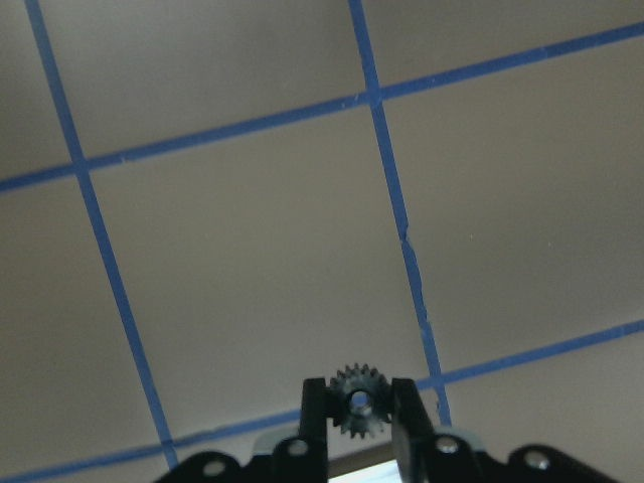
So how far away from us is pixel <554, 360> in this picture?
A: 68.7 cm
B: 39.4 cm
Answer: B
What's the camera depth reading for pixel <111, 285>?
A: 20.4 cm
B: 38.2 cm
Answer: B
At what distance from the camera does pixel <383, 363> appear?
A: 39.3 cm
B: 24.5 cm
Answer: A
